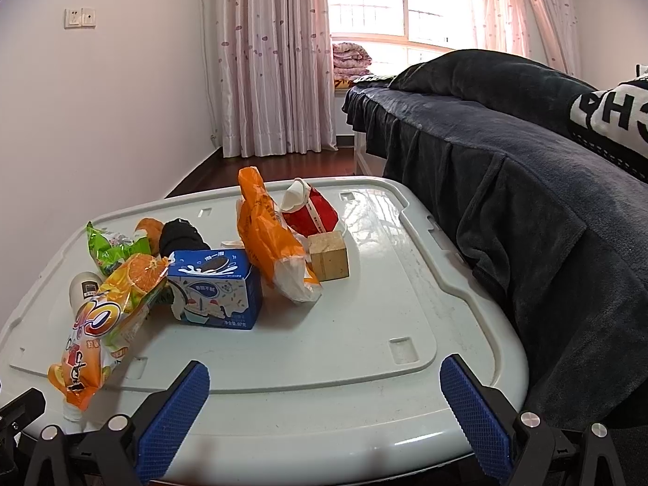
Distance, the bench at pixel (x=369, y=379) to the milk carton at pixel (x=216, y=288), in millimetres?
Approximately 139 mm.
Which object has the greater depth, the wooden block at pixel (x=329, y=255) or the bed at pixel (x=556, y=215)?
The wooden block.
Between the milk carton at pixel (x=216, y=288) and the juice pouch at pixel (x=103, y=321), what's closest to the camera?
The juice pouch.
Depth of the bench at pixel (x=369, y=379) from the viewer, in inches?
Approximately 7.9 in.
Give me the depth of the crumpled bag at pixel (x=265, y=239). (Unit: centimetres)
Approximately 21.1 cm.
